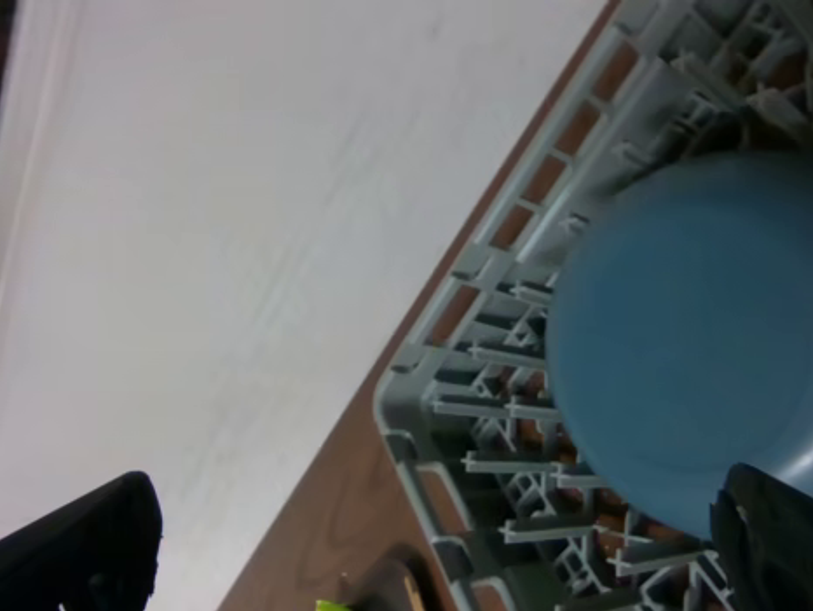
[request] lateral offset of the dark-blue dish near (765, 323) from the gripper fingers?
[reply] right by 140 mm
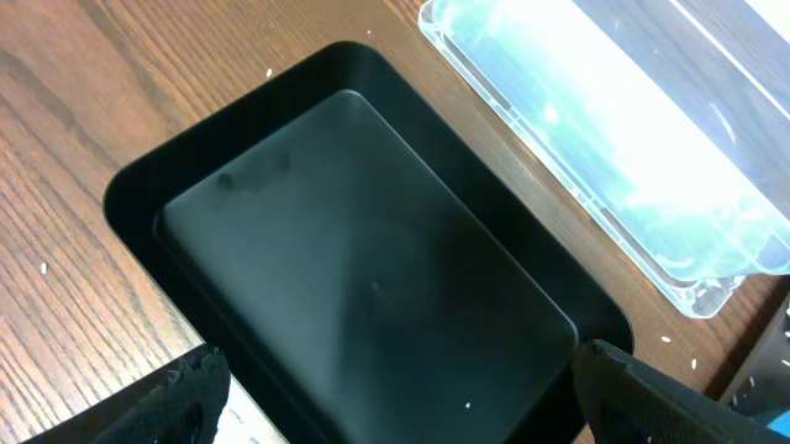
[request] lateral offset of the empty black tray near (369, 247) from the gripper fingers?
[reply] left by 18 mm
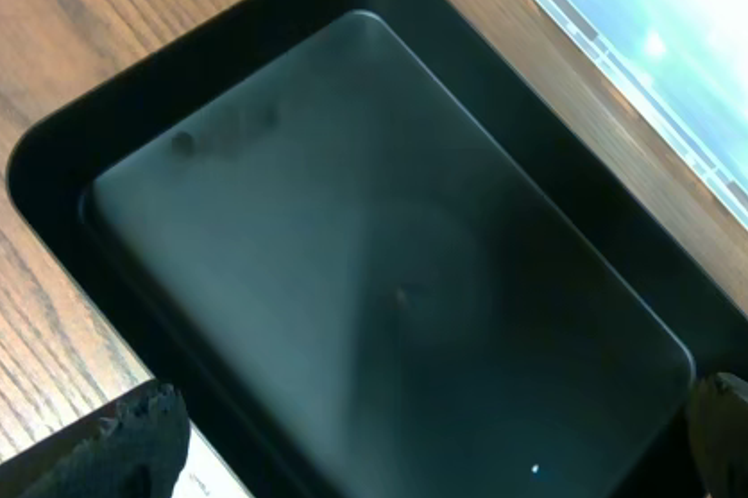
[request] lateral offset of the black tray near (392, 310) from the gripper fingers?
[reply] left by 17 mm
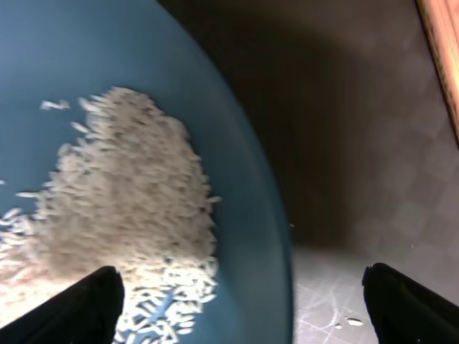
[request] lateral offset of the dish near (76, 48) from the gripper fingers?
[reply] left by 59 mm
